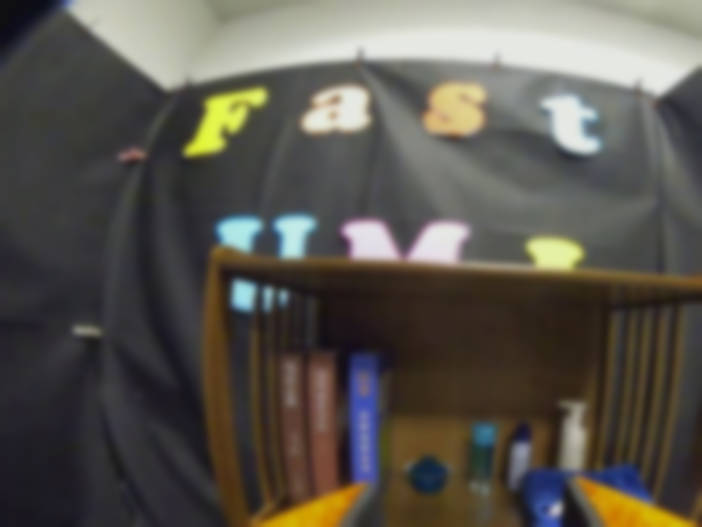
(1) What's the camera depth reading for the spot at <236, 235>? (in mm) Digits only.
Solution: 1164
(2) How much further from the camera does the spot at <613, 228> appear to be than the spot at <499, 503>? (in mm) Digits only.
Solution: 492
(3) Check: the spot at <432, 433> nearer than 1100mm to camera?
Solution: Yes.
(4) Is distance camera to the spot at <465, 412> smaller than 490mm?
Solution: No.
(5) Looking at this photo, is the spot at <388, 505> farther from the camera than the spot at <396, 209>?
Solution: No.
